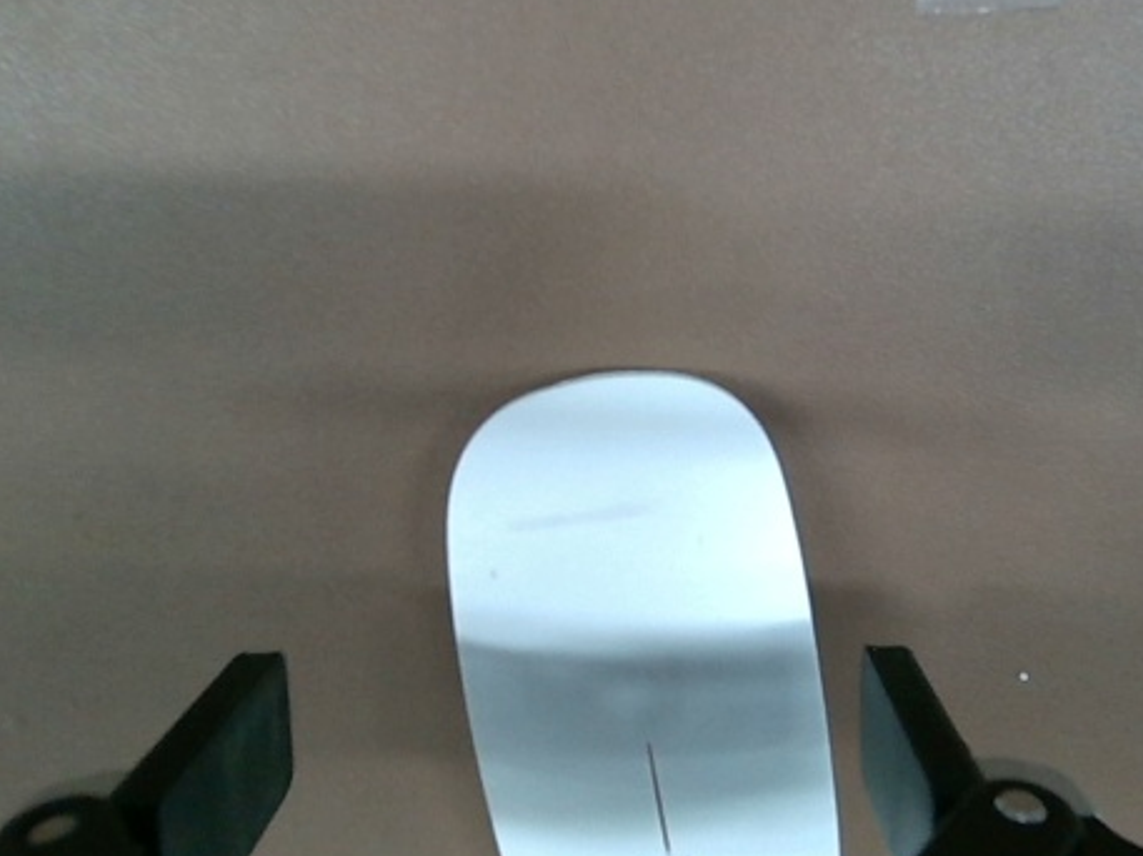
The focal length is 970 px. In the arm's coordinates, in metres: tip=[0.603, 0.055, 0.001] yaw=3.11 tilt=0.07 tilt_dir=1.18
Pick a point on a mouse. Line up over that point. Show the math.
Mouse: at (646, 669)
Spot straight below the gripper: (579, 667)
Error right in the picture ≈ 0.011 m
Error up in the picture ≈ 0.000 m
Picture right, in the arm's axes = (cos(yaw), sin(yaw)) = (cos(3.11), sin(3.11)) = (-1.000, 0.032)
Picture up, in the arm's axes = (-sin(yaw), cos(yaw)) = (-0.032, -1.000)
Move = error right × picture right + error up × picture up = 0.011 × (-1.000, 0.032) + 0.000 × (-0.032, -1.000) = (-0.011, 0.000) m
New position = tip + move = (0.603, 0.055) + (-0.011, 0.000) = (0.592, 0.055) m
Distance to move = √((-0.011)² + 0.000²) = 0.011 m
Lined up before moving (within 0.02 m)? 0.011 < 0.02, so yes
